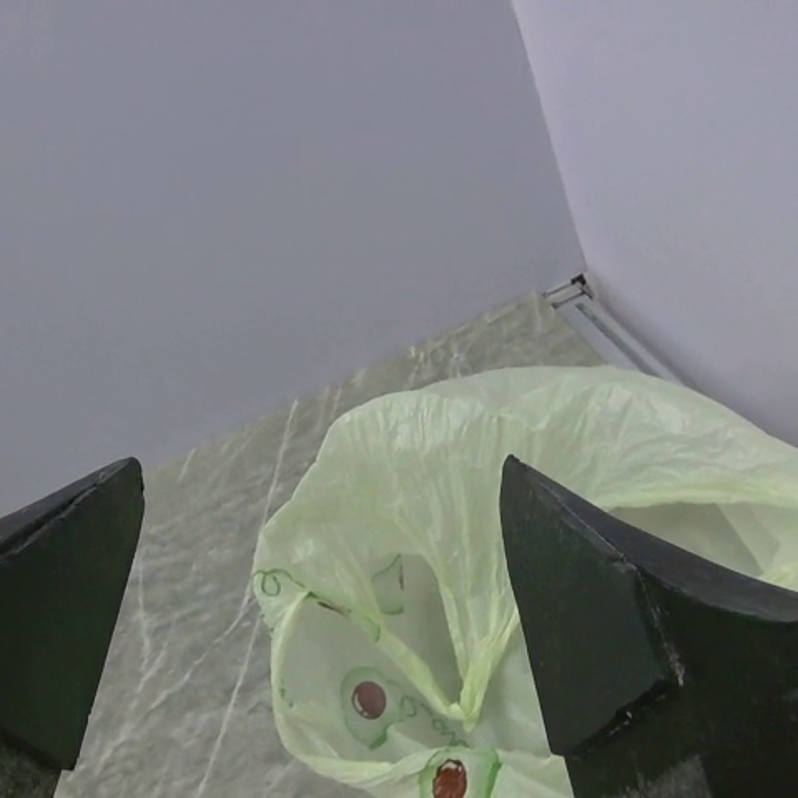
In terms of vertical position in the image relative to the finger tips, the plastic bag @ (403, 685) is further down.
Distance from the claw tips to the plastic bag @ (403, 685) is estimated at 0.319 meters.
